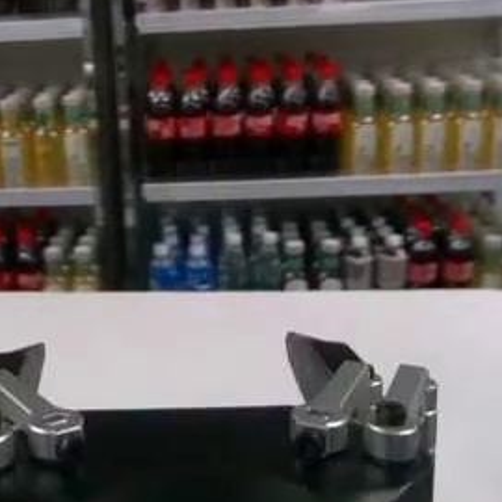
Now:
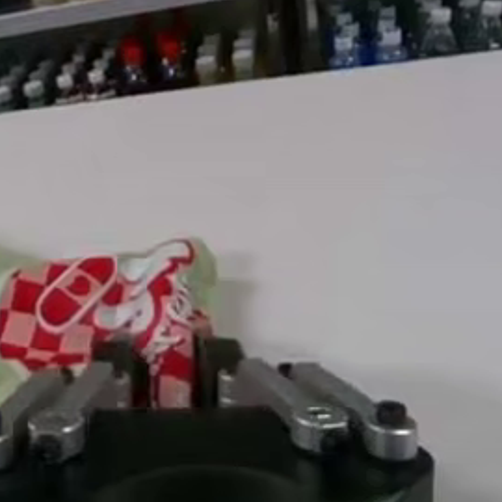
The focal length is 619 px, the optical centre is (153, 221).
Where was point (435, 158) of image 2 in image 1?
[65, 355]
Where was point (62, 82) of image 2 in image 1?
out of view
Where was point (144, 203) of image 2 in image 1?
out of view
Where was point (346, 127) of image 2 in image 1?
[33, 330]
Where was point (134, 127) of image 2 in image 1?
out of view
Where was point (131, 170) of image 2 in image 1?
out of view
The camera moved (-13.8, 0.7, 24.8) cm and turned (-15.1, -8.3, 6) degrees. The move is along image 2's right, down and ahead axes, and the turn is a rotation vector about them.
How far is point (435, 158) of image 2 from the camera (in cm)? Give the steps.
Match in image 1: (65, 355)
Lens distortion: small
With the camera's turn undone = (65, 355) rotated by (15.1, 8.3, -6) degrees = (162, 193)
Parallax in x = 162 - 435 = -273 px
Pixels from centre = 162 - 153 = 9 px
Depth = (focal length * move right - pixels from centre * move ahead) / parallax = (619 * (-13.8) - 9 * 24.8) / (-273) = (-8542.2 - 223.2) / (-273) = -8765.4 / (-273) = 32.1 cm
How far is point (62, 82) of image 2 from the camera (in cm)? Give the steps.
Match in image 1: out of view, so can't triangulate
Estimated depth ~ 125.7 cm
